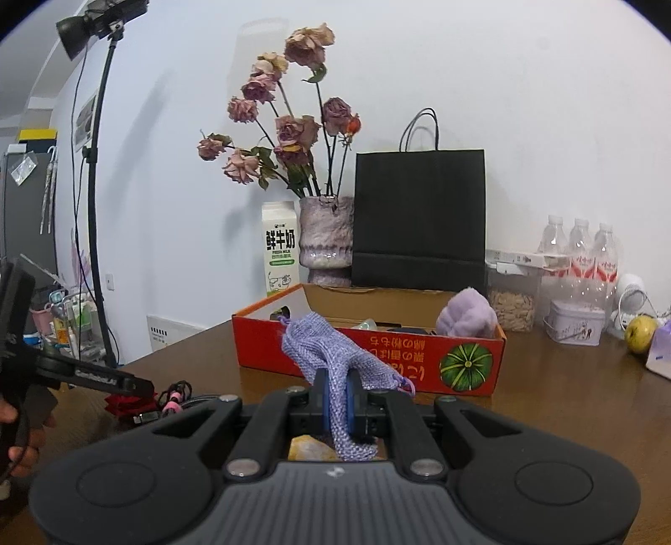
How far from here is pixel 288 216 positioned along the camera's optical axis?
0.615 m

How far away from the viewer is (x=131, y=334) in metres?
1.288

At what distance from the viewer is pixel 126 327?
51.17 inches

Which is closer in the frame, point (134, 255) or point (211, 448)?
point (211, 448)

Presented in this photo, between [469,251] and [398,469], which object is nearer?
[398,469]

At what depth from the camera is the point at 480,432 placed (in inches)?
2.82

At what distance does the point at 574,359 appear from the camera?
1.236 ft

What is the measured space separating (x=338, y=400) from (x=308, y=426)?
2.3cm

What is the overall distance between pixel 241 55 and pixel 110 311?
1384 mm

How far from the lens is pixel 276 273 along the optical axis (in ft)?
2.067

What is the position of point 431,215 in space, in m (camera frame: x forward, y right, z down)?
(0.523, 0.168, -0.155)

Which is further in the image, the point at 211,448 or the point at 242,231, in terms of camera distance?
the point at 242,231

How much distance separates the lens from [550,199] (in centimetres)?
50.6

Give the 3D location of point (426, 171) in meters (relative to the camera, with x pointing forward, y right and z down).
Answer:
(0.508, 0.160, -0.236)

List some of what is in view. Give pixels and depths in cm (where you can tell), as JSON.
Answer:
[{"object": "lilac knitted drawstring pouch", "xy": [331, 361]}, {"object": "orange cardboard box", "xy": [420, 369], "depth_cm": 32.5}]

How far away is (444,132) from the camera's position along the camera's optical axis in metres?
0.568

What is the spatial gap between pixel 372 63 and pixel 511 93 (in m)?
0.330

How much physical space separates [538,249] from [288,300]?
51.0 centimetres
